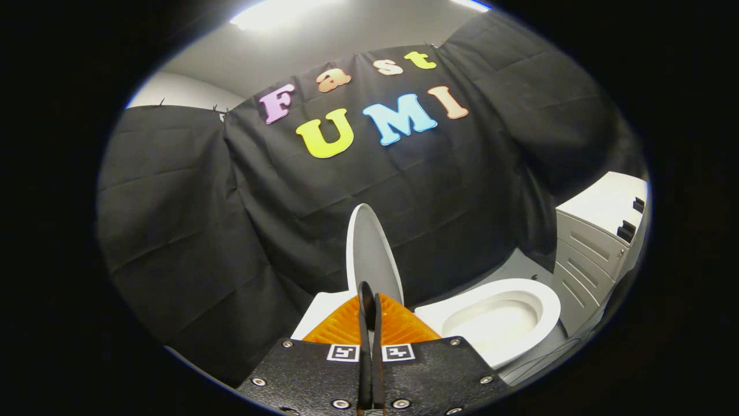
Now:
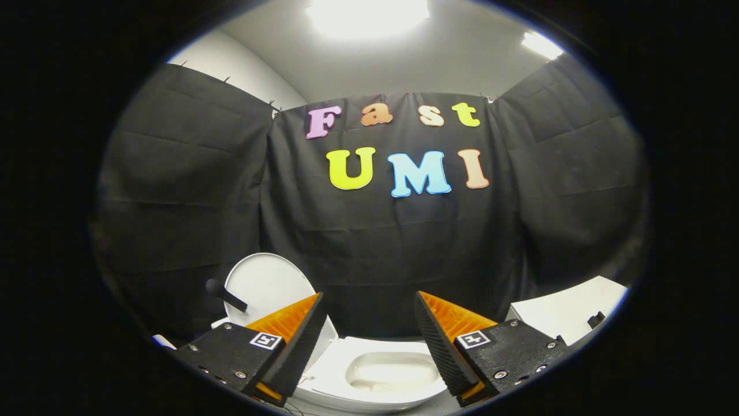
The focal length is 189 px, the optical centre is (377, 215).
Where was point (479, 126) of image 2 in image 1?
[436, 67]
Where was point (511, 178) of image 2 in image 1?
[485, 104]
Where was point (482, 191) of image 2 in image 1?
[465, 119]
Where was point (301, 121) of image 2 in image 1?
[254, 111]
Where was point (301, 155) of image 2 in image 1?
[268, 141]
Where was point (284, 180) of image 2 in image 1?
[261, 172]
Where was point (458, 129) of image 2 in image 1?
[419, 73]
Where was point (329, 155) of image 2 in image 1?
[299, 130]
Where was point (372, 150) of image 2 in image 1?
[342, 111]
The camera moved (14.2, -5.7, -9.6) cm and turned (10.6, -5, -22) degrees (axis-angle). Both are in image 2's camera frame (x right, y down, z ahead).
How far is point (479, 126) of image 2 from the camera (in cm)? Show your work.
Match in image 1: (436, 67)
Lens distortion: too large to triangulate
Depth by eye ~ 110.4 cm
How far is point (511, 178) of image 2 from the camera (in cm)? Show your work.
Match in image 1: (485, 104)
Lens distortion: too large to triangulate
Depth by eye ~ 100.1 cm
